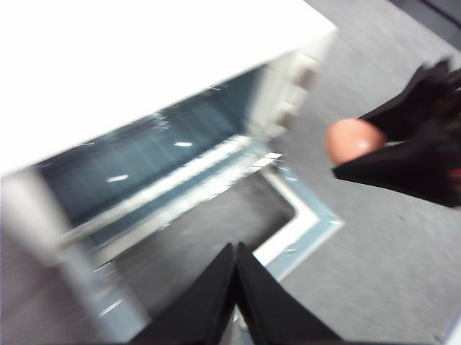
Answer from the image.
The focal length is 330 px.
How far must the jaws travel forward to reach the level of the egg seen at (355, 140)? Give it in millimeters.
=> 115
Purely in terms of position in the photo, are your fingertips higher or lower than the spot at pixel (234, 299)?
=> higher
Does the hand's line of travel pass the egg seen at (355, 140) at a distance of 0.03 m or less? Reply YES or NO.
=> NO
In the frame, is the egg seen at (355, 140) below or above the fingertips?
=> above
